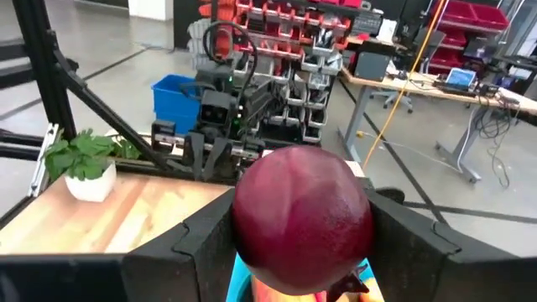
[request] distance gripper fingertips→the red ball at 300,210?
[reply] Distance is 3.2 cm.
